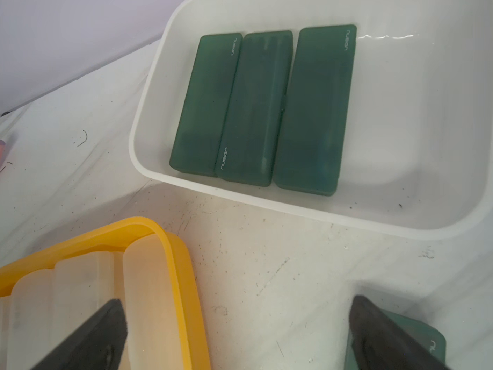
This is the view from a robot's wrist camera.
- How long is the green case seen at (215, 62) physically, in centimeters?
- I'd say 19.6 centimeters.
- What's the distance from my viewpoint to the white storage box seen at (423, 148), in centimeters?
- Roughly 25.4 centimeters.
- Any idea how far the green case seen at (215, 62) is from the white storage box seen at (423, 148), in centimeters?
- Around 27.3 centimeters, point to point.
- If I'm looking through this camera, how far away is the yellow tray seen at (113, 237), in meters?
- Somewhere near 0.279 meters.
